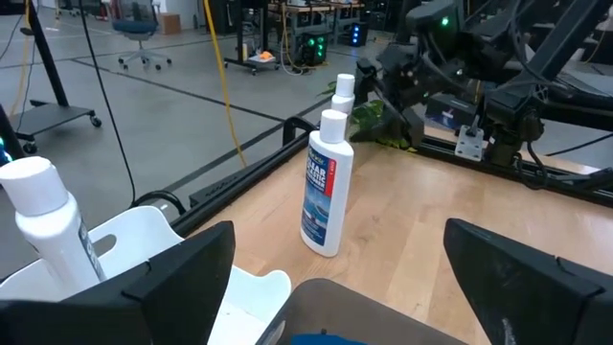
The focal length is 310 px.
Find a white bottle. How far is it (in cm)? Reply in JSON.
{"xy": [330, 151], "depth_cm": 32.4}
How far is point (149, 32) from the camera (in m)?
4.021
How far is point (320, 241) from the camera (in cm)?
38.6
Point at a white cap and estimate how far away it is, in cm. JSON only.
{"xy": [31, 180], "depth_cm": 18.2}
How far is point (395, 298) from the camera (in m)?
0.349
